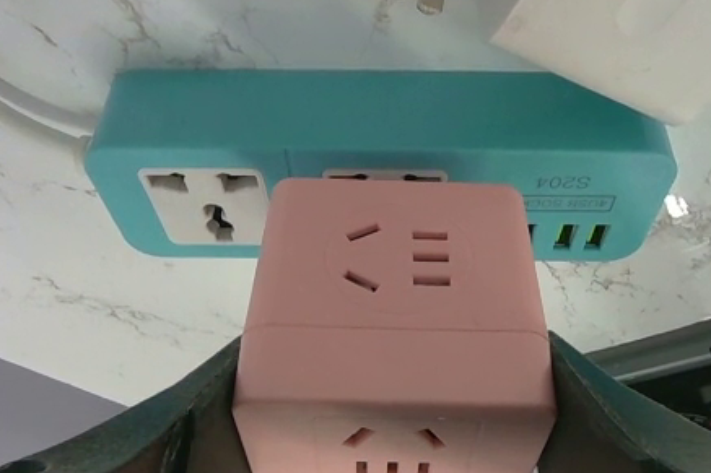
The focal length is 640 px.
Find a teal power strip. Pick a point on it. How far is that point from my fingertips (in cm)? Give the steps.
Where the fingertips would meet: at (399, 340), depth ≈ 14.9 cm
Teal power strip: at (192, 148), depth ≈ 16.3 cm
Forward = object depth − fingertip depth = 16.3 − 14.9 = 1.4 cm
Right of the fingertips ≈ -5.3 cm
Down from the fingertips ≈ -4.7 cm
Straight-line distance = √(forward² + right² + down²) = √(1.4² + (-5.3)² + (-4.7)²) = 7.2 cm
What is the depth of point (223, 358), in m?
0.119
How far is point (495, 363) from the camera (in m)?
0.116
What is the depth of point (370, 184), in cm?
14.5
